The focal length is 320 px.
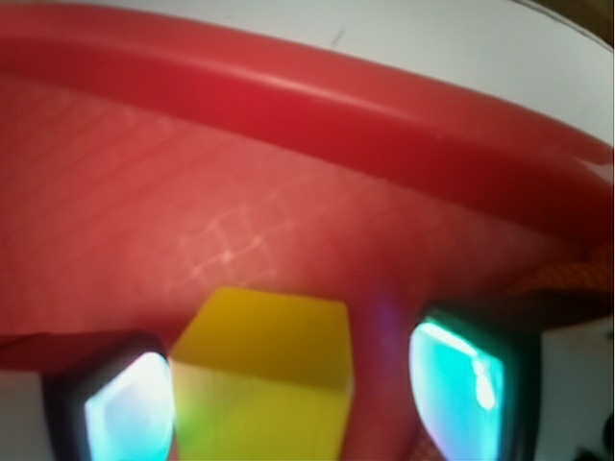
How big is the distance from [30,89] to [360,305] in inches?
4.42

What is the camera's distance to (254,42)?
6.1cm

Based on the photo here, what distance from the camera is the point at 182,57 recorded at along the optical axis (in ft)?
0.208

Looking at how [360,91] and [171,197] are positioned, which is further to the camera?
[171,197]

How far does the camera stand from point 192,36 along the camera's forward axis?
0.063 metres

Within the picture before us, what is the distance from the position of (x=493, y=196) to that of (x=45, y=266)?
0.364 feet

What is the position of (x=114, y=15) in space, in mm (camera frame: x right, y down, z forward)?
(-40, -49, 66)

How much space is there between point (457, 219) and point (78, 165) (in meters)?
0.097

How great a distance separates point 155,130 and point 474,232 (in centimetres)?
8.2

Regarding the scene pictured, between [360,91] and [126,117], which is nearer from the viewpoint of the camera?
[360,91]

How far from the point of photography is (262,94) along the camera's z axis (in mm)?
64

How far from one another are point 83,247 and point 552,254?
114 mm

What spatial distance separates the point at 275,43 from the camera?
61mm

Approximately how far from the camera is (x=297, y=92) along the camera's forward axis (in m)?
0.061

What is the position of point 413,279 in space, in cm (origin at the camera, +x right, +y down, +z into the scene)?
(2.8, 1.0, 7.2)

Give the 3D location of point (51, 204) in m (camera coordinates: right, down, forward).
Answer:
(-0.065, -0.008, 0.081)

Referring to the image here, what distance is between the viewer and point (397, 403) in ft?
0.227

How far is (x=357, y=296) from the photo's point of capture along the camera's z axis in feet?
0.237

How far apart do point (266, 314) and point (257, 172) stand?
34 millimetres

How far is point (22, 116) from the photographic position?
85 mm
